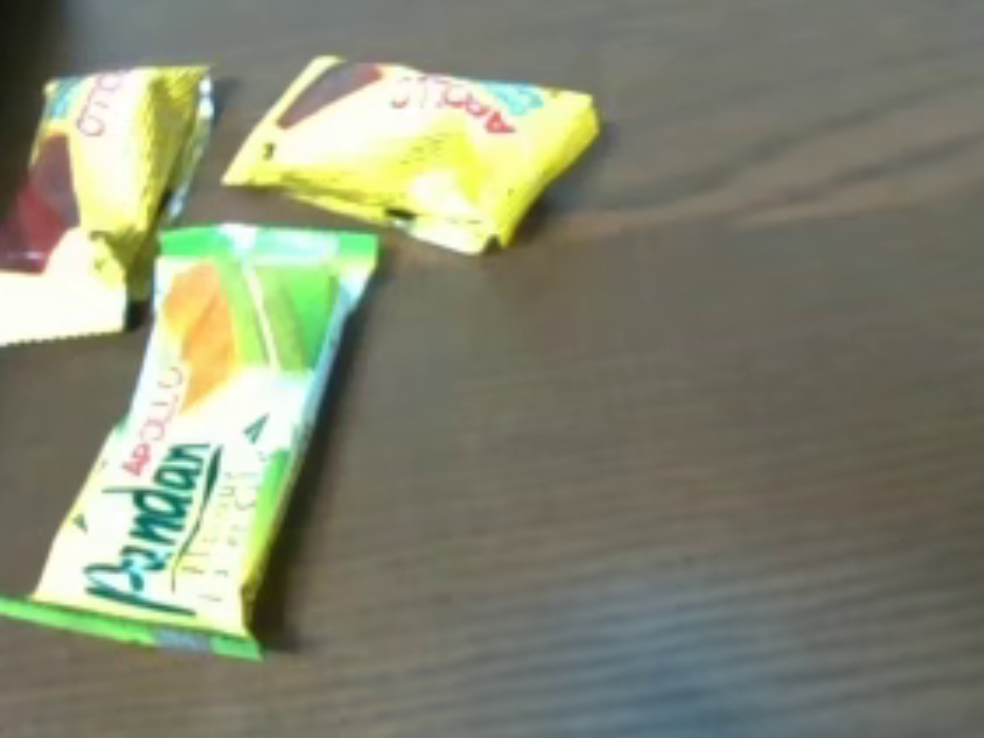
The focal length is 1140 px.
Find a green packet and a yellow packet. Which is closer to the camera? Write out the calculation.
Green packet: pixel (152, 578), depth: about 22.9 cm
Yellow packet: pixel (414, 148), depth: about 29.4 cm
Compare the depths: 22.9 < 29.4
Answer: green packet
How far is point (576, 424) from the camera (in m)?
0.267
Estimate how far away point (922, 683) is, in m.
0.222
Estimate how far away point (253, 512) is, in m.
0.239
